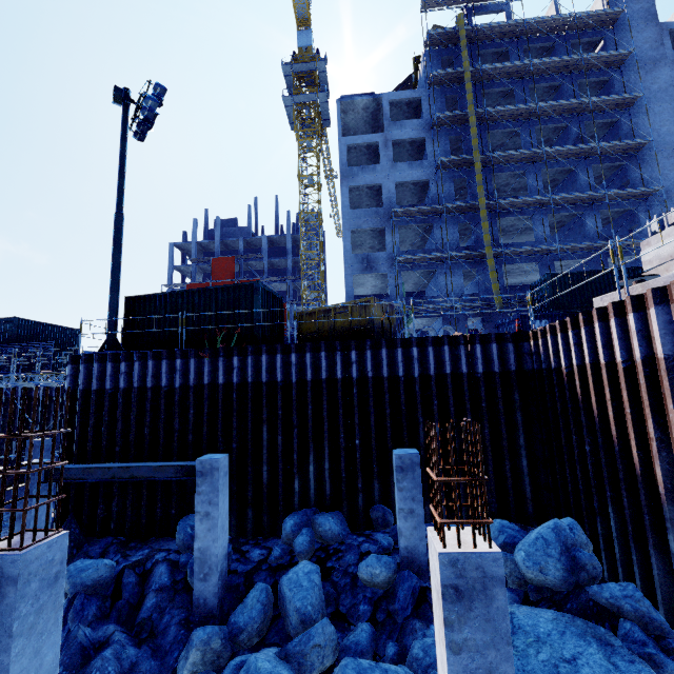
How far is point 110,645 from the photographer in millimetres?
7488

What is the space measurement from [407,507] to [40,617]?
660cm

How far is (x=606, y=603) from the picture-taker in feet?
19.0

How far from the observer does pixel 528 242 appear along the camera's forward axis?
27.2 metres

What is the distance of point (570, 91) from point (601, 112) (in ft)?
10.4

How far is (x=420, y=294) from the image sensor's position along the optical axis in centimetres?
3534

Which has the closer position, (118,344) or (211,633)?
(211,633)

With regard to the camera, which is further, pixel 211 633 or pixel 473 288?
pixel 473 288

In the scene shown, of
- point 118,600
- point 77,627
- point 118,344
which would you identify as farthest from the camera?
point 118,344

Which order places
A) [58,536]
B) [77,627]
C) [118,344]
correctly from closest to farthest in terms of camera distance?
[58,536], [77,627], [118,344]

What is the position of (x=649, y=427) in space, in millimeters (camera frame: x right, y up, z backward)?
(5882, -1696, -6348)

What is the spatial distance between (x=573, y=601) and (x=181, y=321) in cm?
1380

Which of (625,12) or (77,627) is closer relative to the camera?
(77,627)

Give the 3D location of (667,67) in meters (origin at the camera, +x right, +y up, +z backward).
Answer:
(27.83, 22.68, -28.41)

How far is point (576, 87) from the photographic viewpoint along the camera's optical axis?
28797 mm

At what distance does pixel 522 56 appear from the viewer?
27.7 meters

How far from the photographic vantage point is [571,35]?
29578 millimetres

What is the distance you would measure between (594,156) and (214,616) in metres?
37.6

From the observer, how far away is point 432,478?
12.3 ft

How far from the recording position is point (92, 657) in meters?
7.35

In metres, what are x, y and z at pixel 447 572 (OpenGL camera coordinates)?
(1.06, -2.27, -3.25)

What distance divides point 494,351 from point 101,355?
1338 cm

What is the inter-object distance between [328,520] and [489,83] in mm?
36526
